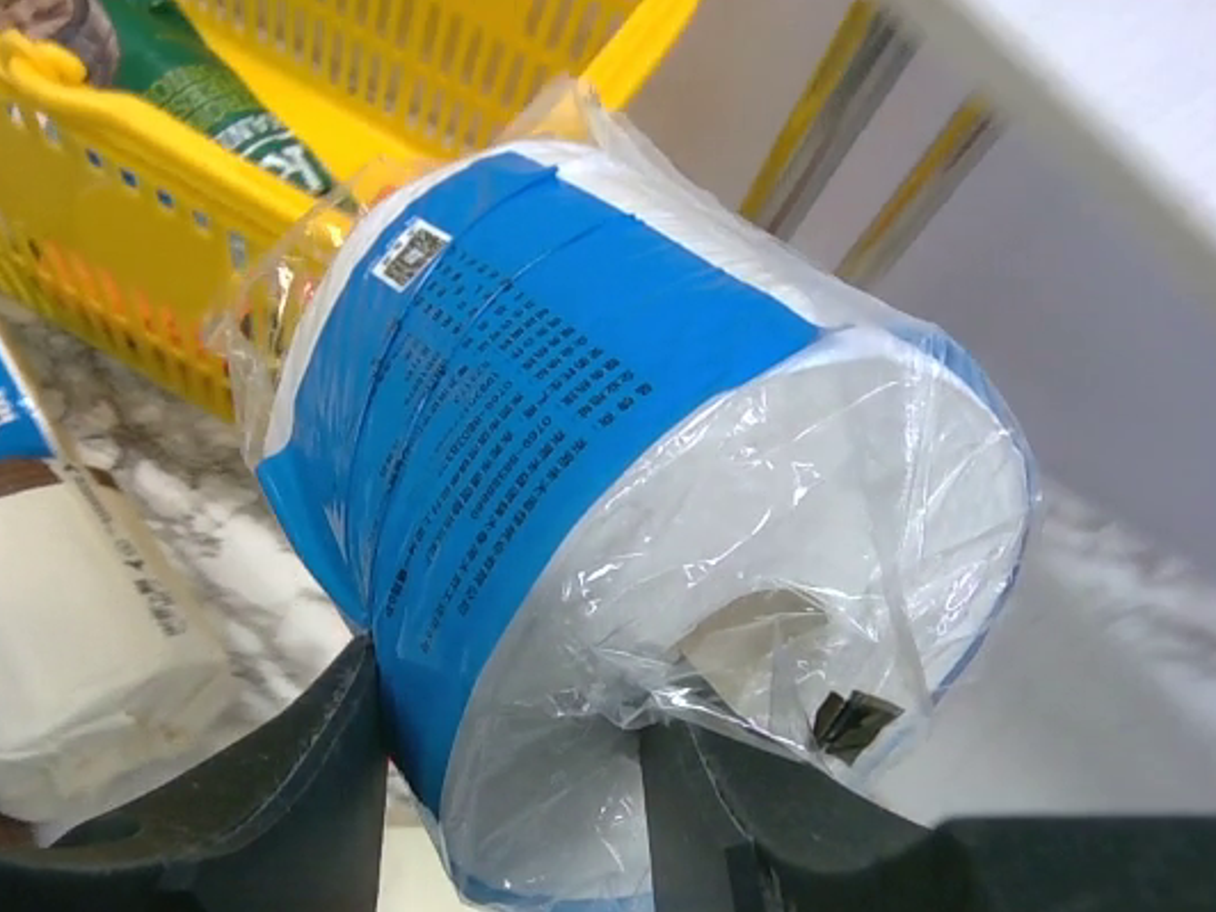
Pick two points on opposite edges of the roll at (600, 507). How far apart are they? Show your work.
Real size ≈ 8.2 cm
Endpoints: (379, 660), (887, 309)
Size in pixels = √((887 − 379)² + (660 − 309)²) = 617 px
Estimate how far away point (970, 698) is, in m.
0.475
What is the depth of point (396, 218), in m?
0.157
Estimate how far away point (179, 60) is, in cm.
51.4
